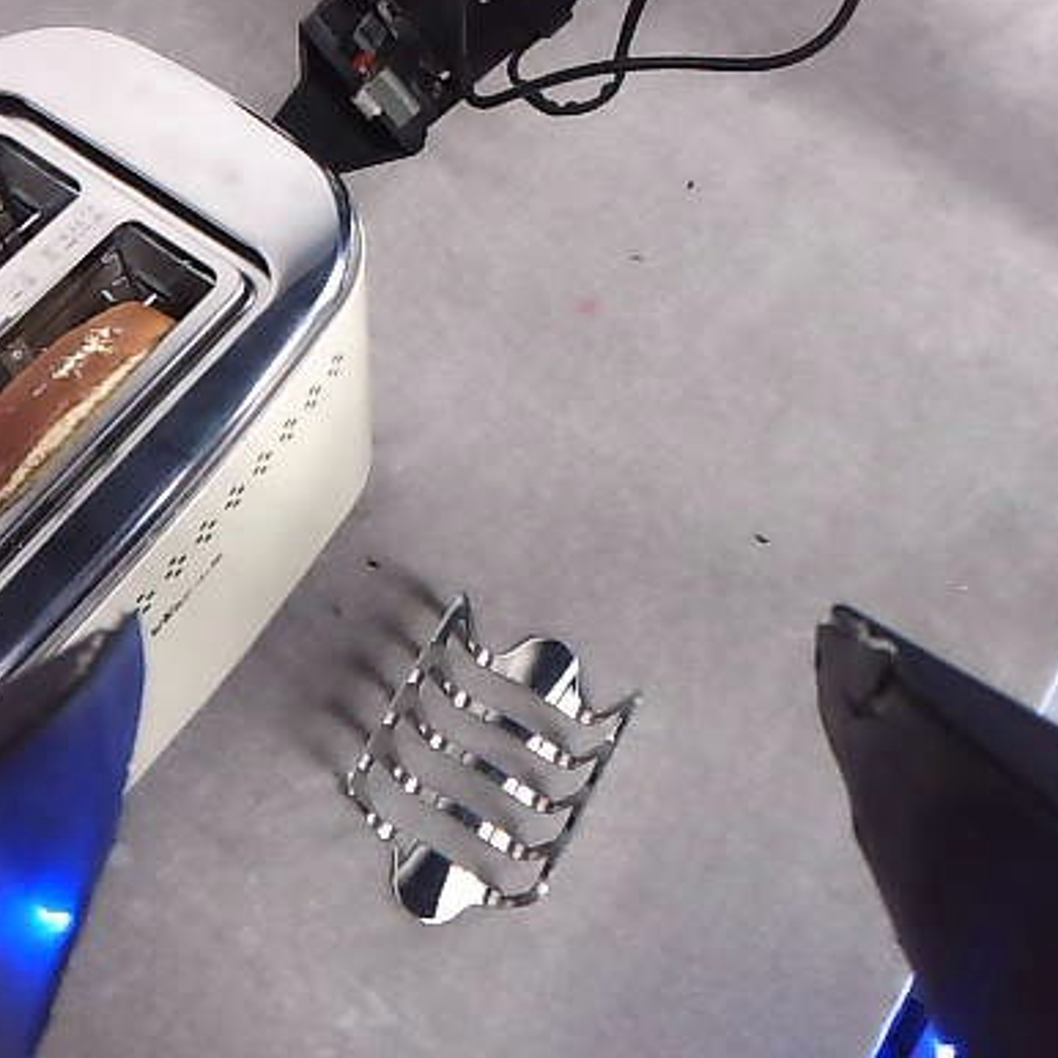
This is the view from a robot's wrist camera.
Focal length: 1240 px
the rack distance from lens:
486 mm.
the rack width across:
86 mm.
